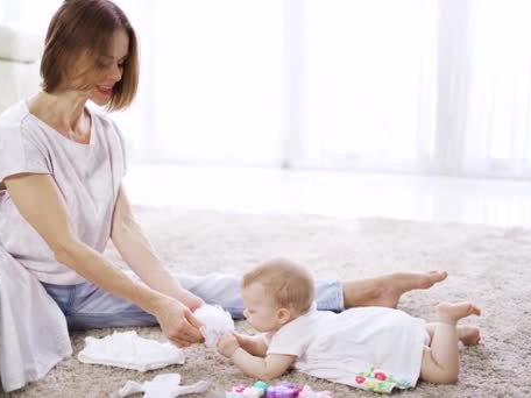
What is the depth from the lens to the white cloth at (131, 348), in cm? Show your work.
Edge pixels: (84, 343), (185, 358)
Physical size across the line of sight ≈ 21.1 cm
Size in the image = √((185 - 84)² + (358 - 343)²) = 102 px
Focal length ≈ 820 px
Depth = focal length × physical size / size in the image = 820 × 21.1 / 102 = 169.6 cm
